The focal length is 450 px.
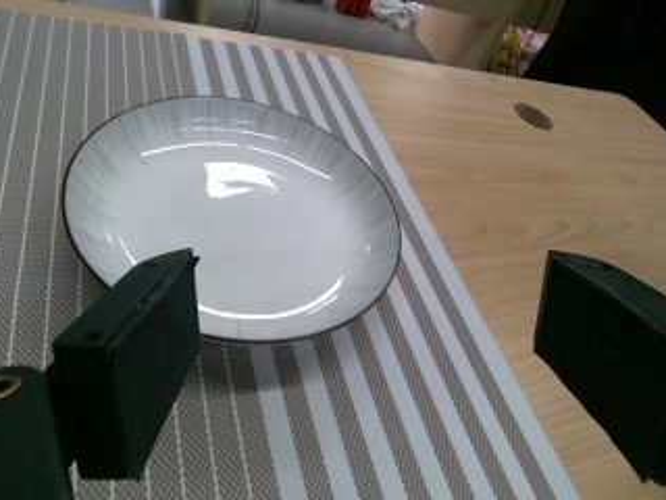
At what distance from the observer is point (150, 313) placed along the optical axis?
7.2 centimetres

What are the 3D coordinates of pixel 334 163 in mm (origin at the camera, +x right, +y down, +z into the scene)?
(1, -58, 306)

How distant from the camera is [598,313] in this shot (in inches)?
3.03

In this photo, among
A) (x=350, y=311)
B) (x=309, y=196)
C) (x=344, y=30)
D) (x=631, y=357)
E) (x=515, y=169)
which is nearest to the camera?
(x=631, y=357)

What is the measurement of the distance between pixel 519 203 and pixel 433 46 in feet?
6.784

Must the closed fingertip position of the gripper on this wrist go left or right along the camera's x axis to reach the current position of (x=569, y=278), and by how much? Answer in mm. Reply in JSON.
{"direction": "right", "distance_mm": 35}

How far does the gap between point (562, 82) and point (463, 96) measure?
123.3cm

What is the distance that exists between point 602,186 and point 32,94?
0.495 metres

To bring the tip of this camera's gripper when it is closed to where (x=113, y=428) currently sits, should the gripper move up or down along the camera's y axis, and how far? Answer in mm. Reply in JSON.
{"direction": "down", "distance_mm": 18}

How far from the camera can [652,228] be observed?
433 millimetres

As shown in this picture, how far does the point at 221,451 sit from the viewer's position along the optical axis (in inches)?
7.51

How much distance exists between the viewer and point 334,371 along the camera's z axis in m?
0.231

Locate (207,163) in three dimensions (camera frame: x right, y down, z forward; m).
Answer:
(-0.081, -0.055, 0.289)

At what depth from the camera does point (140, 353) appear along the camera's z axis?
0.226 feet

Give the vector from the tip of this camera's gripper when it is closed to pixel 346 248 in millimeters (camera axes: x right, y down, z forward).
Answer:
(0, -8, 170)

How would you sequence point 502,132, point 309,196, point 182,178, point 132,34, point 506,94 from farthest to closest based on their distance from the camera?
point 506,94 > point 502,132 > point 132,34 > point 309,196 > point 182,178

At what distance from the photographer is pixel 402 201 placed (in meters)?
0.339

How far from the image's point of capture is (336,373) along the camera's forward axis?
231mm

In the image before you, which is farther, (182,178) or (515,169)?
(515,169)

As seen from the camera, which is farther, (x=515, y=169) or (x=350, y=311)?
(x=515, y=169)

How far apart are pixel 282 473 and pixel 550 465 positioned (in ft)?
0.469

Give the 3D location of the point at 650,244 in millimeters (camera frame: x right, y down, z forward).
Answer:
(289, -5, 412)

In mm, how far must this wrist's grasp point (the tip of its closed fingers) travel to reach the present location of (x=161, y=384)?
55

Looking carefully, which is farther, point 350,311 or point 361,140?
point 361,140

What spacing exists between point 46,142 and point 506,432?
1.017 feet

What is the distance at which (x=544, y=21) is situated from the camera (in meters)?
1.888

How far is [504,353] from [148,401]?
9.72 inches
